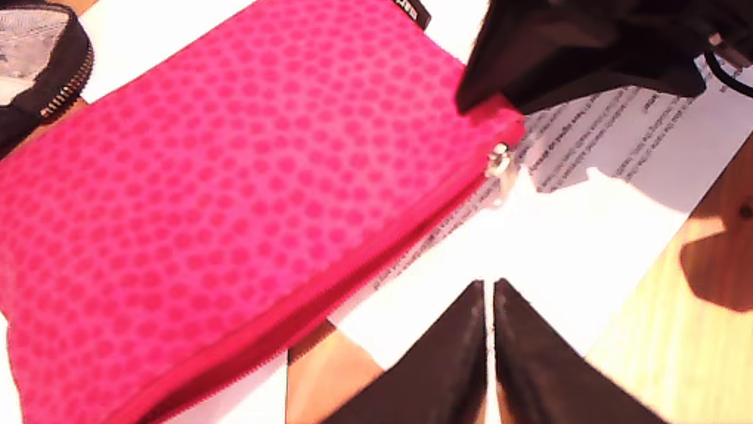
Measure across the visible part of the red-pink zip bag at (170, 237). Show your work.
Real size ≈ 19.2 cm
Endpoints: (8, 341), (451, 58)
Size in pixels = sqrt((451 - 8)^2 + (341 - 58)^2) = 526 px
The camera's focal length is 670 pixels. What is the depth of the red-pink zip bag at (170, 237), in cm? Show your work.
Distance = focal length * real size / size in pixels = 670 * 19.2 / 526 = 24.5 cm
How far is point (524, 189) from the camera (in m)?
0.277
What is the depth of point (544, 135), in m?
0.288
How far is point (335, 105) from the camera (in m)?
0.261
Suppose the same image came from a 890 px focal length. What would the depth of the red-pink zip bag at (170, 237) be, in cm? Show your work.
Distance = focal length * real size / size in pixels = 890 * 19.2 / 526 = 32.5 cm
